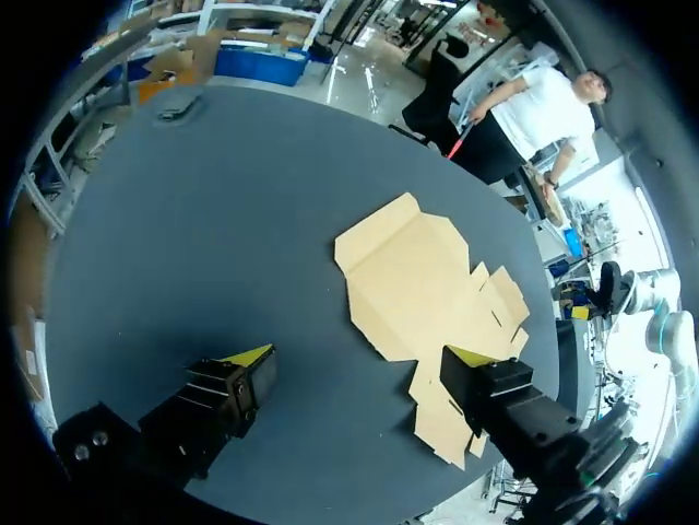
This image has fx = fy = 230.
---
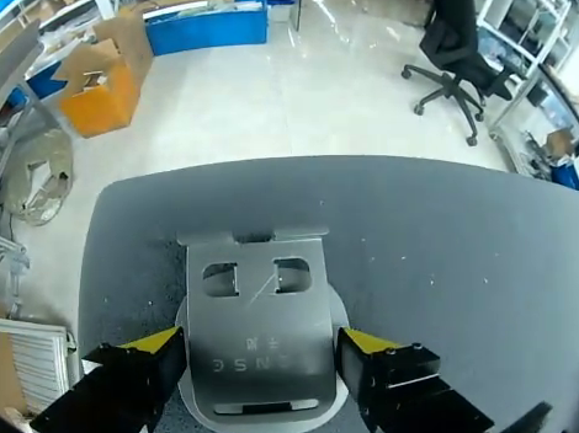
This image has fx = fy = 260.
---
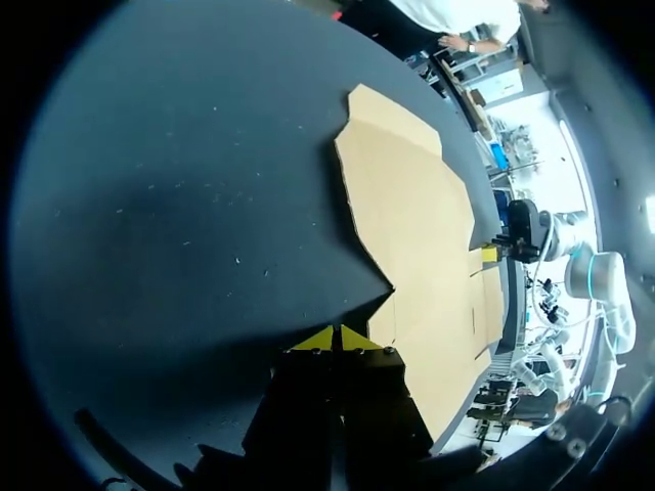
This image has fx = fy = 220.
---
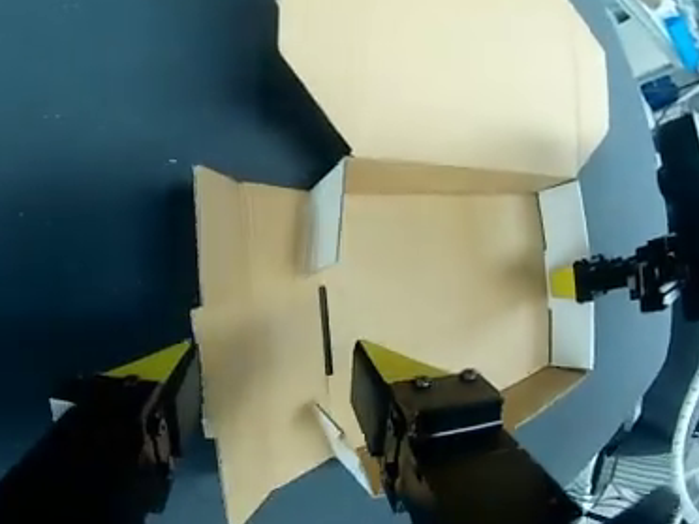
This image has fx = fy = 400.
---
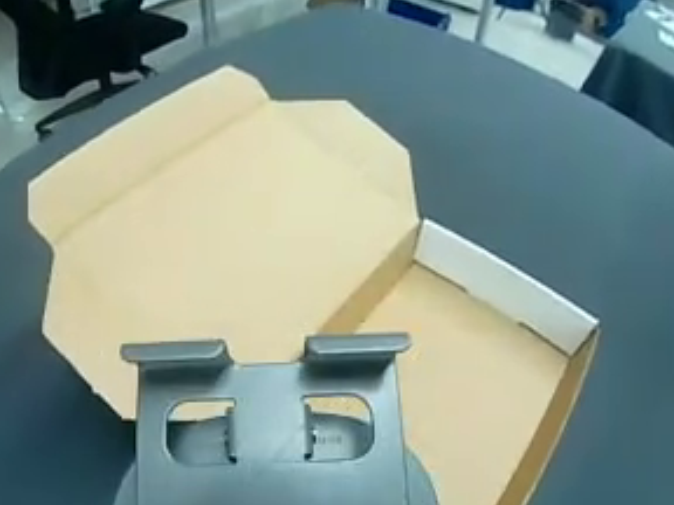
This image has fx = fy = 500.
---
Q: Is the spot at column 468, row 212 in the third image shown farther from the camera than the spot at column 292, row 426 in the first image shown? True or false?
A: true
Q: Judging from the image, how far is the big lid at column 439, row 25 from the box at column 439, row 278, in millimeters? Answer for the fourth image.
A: 138mm
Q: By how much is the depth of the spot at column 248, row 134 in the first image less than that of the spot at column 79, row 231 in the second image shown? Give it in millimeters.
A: 611mm
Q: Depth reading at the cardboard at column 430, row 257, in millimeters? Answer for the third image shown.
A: 193mm
